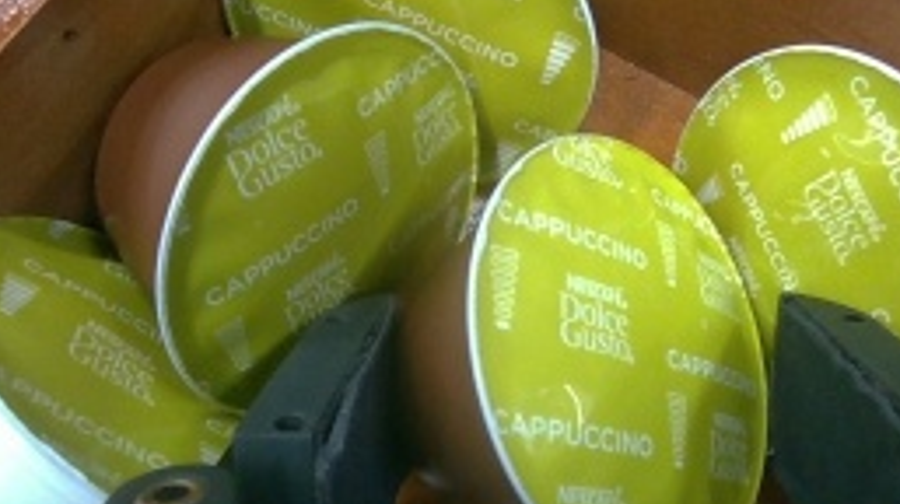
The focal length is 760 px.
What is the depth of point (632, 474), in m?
0.08
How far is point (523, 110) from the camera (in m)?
0.11
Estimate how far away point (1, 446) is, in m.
0.07
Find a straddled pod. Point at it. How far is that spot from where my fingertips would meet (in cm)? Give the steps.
Where the fingertips would meet: pixel (579, 355), depth ≈ 11.4 cm
Straddled pod: pixel (614, 358), depth ≈ 8.6 cm
Forward = object depth - fingertip depth = 8.6 - 11.4 = -2.8 cm
Right of the fingertips ≈ 0.2 cm
Down from the fingertips ≈ -0.1 cm
Total distance = sqrt(forward^2 + right^2 + down^2) = sqrt((-2.8)^2 + 0.2^2 + (-0.1)^2) = 2.8 cm
